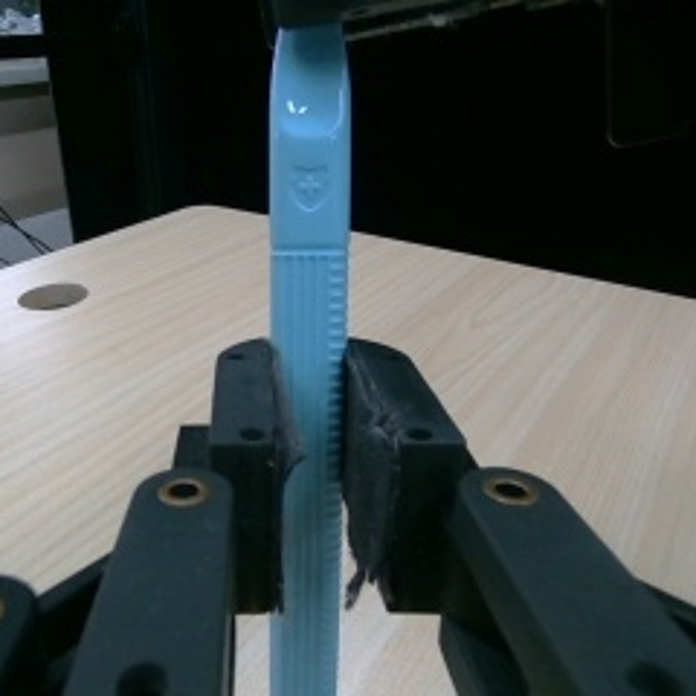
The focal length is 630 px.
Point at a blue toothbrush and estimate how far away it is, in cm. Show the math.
Position in the image: (311, 334)
Edge pixels: (274, 347), (346, 347)
Span in the image = 346 - 274 = 72 px
Real span ≈ 1.1 cm
Distance = focal length * real span / span in the image = 630 * 1.1 / 72 = 9.6 cm
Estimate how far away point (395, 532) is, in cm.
7.4
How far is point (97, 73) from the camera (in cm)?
133.2
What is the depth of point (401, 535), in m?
0.074
